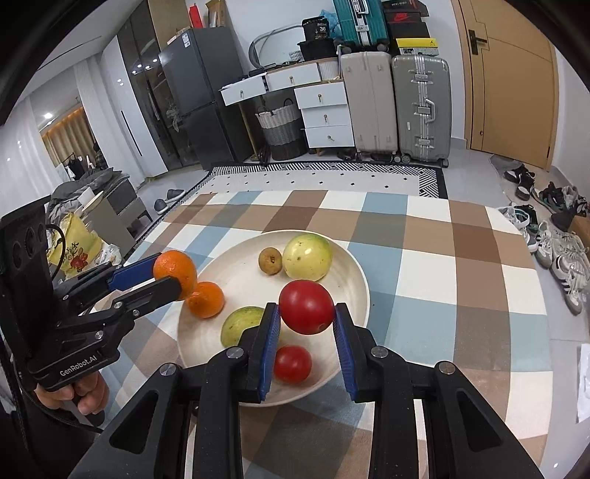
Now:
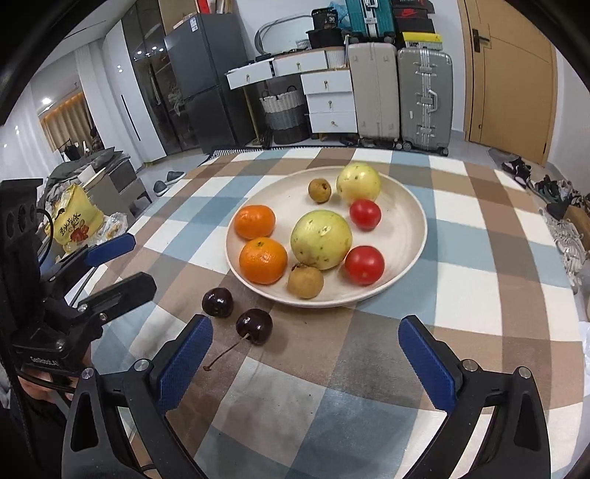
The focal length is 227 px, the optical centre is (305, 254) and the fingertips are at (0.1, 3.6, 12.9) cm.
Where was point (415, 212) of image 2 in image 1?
[361, 292]
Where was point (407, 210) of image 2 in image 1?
[356, 289]
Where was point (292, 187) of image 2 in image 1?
[246, 255]
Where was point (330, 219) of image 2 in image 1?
[255, 319]
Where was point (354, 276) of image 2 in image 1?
[279, 377]
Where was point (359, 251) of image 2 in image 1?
[285, 352]
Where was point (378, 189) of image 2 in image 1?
[327, 266]
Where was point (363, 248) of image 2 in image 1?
[289, 349]
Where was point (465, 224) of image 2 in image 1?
[430, 300]
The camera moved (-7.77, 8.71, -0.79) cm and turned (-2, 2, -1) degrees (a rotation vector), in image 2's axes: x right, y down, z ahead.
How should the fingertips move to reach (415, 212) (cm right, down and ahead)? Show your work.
In image 1: (361, 292)
Lens distortion: too large to triangulate
Depth ≈ 24.1 cm
Right of the camera ≈ 12.9 cm
Down from the camera ≈ -5.0 cm
From the fingertips = (right, down, depth) - fingertips = (12.9, -5.0, 24.1) - (0.1, 3.6, 12.9) = (12.8, -8.6, 11.2) cm
Between the fingers? no
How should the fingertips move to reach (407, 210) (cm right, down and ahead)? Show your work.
In image 1: (356, 289)
Lens distortion: too large to triangulate
Depth ≈ 25.7 cm
Right of the camera ≈ 12.7 cm
Down from the camera ≈ -5.5 cm
From the fingertips = (right, down, depth) - fingertips = (12.7, -5.5, 25.7) - (0.1, 3.6, 12.9) = (12.6, -9.1, 12.8) cm
Between the fingers? no
